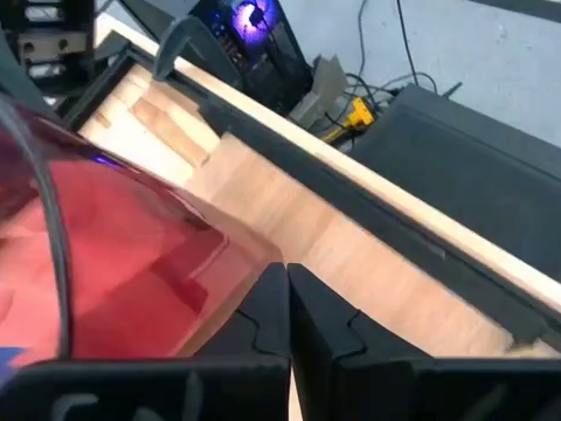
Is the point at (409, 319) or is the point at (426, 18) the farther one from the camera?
The point at (426, 18)
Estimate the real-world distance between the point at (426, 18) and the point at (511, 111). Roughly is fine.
Approximately 0.53 m
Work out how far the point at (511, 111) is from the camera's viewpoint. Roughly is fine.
Approximately 1.30 m
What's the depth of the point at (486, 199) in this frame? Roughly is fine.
Approximately 0.72 m
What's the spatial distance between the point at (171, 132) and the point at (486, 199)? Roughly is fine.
Approximately 0.58 m
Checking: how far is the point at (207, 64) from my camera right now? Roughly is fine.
Approximately 0.55 m
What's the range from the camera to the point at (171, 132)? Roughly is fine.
Approximately 0.50 m
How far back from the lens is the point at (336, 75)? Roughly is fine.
Approximately 1.36 m
